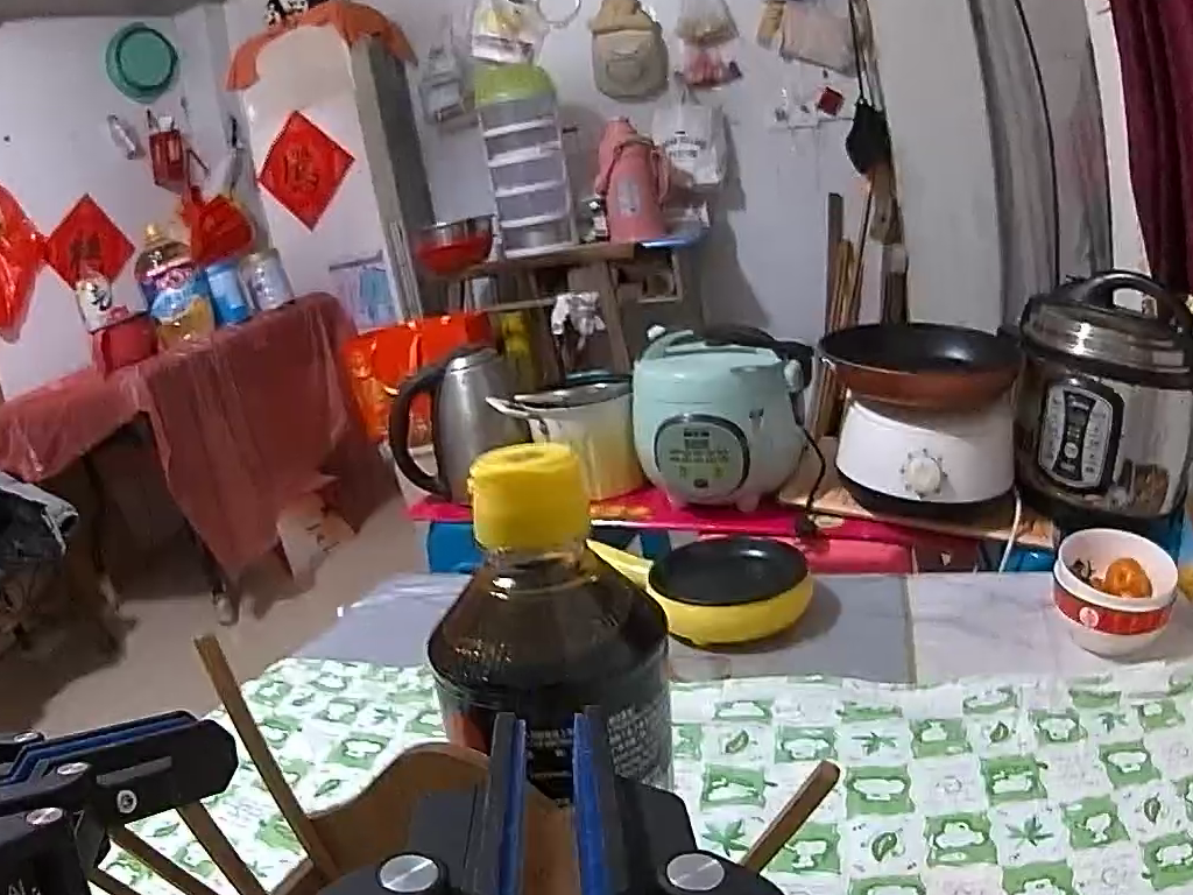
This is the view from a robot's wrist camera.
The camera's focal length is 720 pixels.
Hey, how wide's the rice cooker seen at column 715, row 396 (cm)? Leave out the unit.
20.8

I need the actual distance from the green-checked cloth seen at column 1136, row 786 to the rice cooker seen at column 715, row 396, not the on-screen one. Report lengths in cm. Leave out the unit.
61.2

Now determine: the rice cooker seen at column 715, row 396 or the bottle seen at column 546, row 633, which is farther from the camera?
rice cooker

